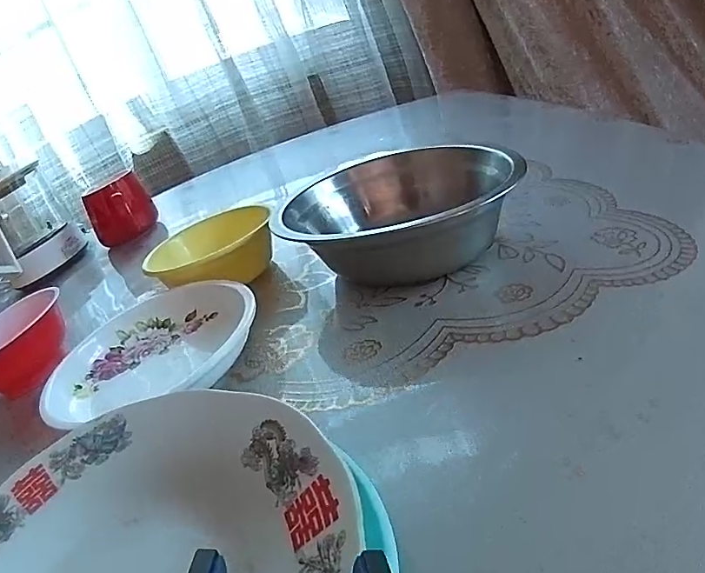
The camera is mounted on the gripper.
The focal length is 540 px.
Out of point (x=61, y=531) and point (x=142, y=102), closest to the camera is point (x=61, y=531).
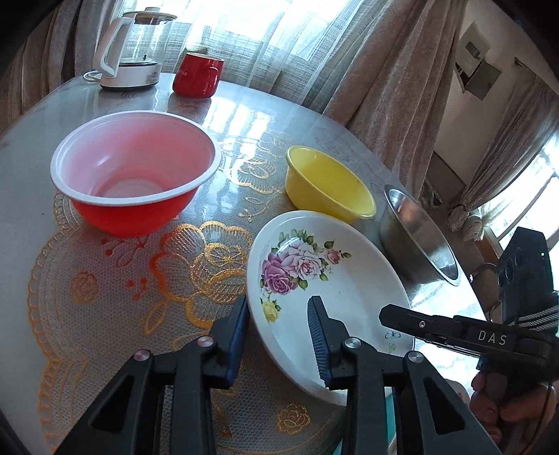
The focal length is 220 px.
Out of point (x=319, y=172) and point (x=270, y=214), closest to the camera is point (x=270, y=214).
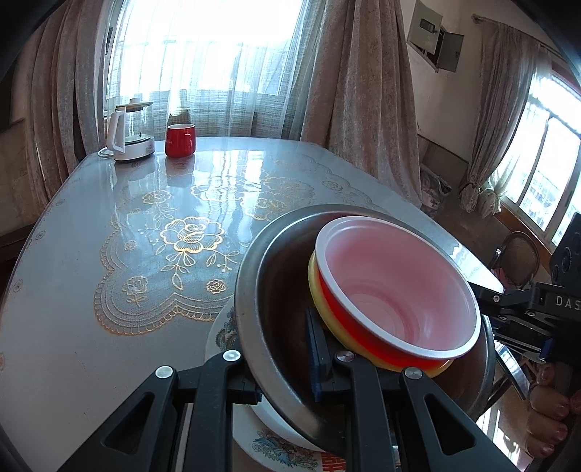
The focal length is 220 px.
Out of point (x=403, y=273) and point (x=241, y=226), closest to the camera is point (x=403, y=273).
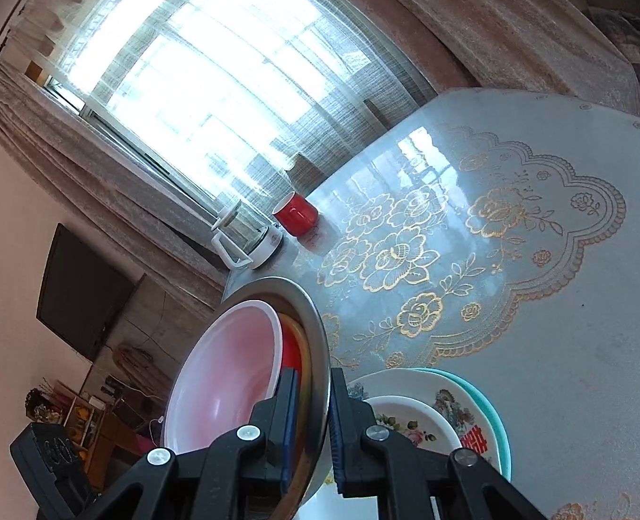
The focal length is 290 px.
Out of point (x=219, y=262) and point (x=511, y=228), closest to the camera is point (x=511, y=228).
